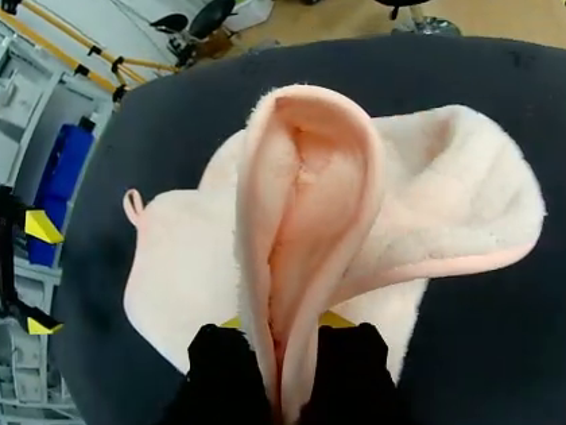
Give me the depth of the spot at pixel [148, 290]. In cm, please. Round it. Number only.
22
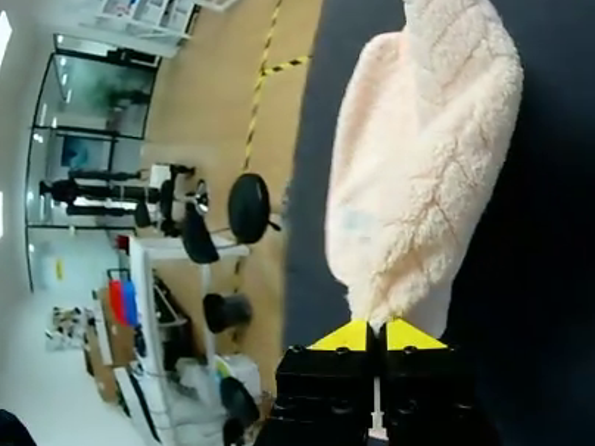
Give me the depth of the spot at pixel [153, 245]. In cm, please. Round it. Number only.
172
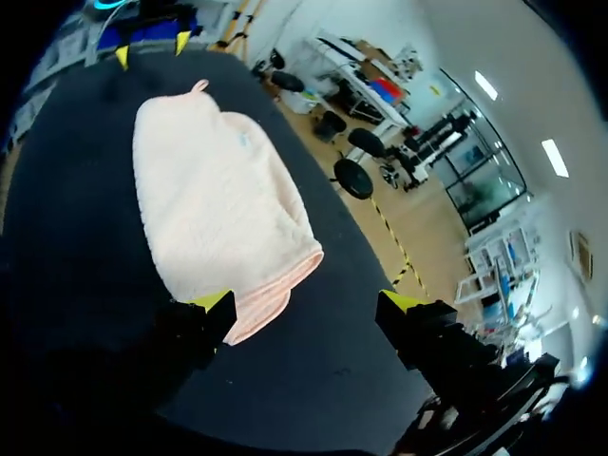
Give me the depth of the towel @ [214, 204]. In cm, please. Round it. Number only.
23
